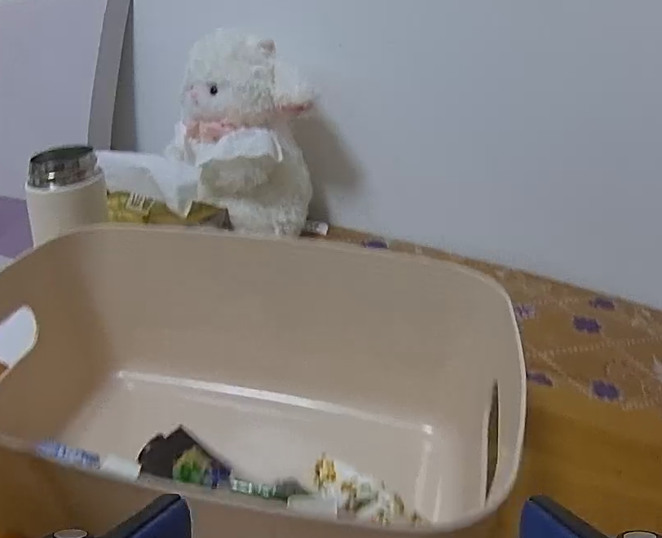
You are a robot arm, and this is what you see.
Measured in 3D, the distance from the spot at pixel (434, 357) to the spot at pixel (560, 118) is 12.5 inches.
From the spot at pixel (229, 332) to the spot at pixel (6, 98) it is 24.0 inches.
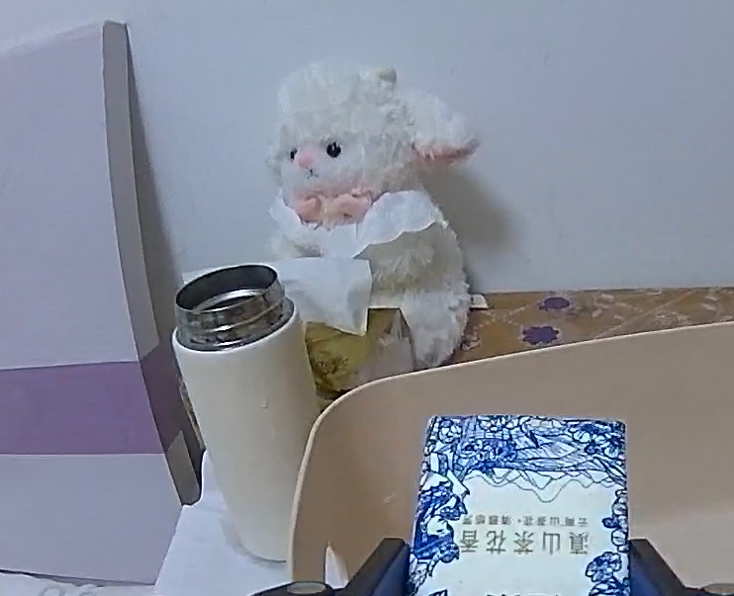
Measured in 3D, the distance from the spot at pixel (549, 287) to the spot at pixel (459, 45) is 9.0 inches.
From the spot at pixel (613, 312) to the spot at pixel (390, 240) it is 8.4 inches.
